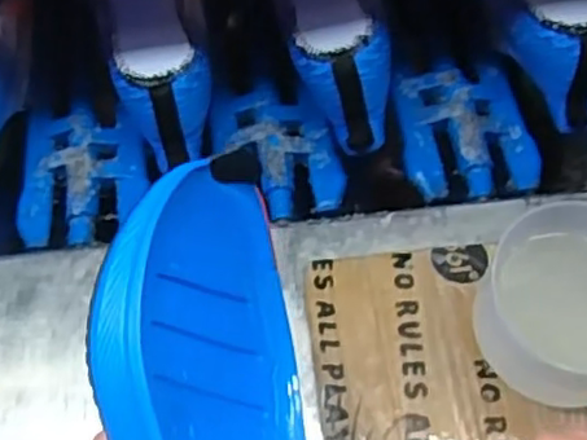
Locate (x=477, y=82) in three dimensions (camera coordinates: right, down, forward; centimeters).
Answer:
(14.3, -10.8, 64.2)

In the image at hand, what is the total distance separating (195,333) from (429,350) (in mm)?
210

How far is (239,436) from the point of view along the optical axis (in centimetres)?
31.4

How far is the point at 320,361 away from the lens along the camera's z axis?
0.483 meters

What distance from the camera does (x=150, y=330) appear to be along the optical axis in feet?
0.947

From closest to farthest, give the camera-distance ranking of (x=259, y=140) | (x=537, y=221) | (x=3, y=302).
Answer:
(x=537, y=221) < (x=3, y=302) < (x=259, y=140)

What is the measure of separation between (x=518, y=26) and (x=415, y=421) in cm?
28.5

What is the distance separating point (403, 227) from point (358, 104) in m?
0.088

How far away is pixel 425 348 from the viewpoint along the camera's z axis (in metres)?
0.483

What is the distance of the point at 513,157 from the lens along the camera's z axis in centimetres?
60.8

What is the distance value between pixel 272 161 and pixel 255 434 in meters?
0.292

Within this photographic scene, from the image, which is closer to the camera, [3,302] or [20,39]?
[3,302]

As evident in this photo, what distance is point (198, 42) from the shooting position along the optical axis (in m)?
0.567

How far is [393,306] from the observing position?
1.637 ft

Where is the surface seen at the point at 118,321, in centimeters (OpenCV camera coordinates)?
(-6.0, 3.5, 27.9)

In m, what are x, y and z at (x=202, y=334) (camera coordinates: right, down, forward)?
(-0.035, 0.044, 0.314)

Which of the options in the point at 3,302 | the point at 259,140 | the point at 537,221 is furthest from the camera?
the point at 259,140

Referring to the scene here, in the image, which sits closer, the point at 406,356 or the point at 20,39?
the point at 406,356

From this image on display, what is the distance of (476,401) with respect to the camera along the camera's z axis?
0.470 meters

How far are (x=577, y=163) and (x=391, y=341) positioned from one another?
1.075ft

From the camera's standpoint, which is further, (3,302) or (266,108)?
(266,108)

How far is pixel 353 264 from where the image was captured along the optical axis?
513mm

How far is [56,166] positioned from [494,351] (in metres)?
0.340
